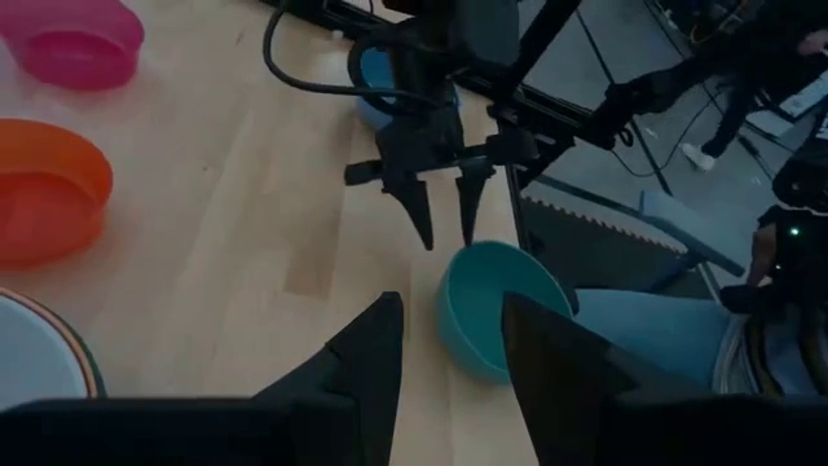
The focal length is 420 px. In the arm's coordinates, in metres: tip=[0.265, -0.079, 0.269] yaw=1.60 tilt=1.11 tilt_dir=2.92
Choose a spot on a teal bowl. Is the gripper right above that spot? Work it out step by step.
Teal bowl: at (493, 269)
Going straight down, the gripper lands: below the picture
Error right in the picture ≈ 0.186 m
Error up in the picture ≈ 0.210 m
Picture right, in the arm's axes = (cos(yaw), sin(yaw)) = (cos(1.60), sin(1.60)) = (-0.029, 1.000)
Picture up, in the arm's axes = (-sin(yaw), cos(yaw)) = (-1.000, -0.029)
Move = error right × picture right + error up × picture up = 0.186 × (-0.029, 1.000) + 0.210 × (-1.000, -0.029) = (-0.215, 0.180) m
New position = tip + move = (0.265, -0.079) + (-0.215, 0.180) = (0.050, 0.101) m
Distance to move = √((-0.215)² + 0.180²) = 0.280 m
Lined up (within 0.02 m)? 0.280 ≥ 0.02, so no
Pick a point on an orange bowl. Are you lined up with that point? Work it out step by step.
Orange bowl: at (56, 170)
Going straight down, the gripper lands: below the picture
Error right in the picture ≈ -0.224 m
Error up in the picture ≈ 0.212 m
Picture right, in the arm's axes = (cos(yaw), sin(yaw)) = (cos(1.60), sin(1.60)) = (-0.029, 1.000)
Picture up, in the arm's axes = (-sin(yaw), cos(yaw)) = (-1.000, -0.029)
Move = error right × picture right + error up × picture up = -0.224 × (-0.029, 1.000) + 0.212 × (-1.000, -0.029) = (-0.206, -0.230) m
New position = tip + move = (0.265, -0.079) + (-0.206, -0.230) = (0.059, -0.309) m
Distance to move = √((-0.206)² + (-0.230)²) = 0.309 m
Lined up (within 0.02 m)? 0.309 ≥ 0.02, so no
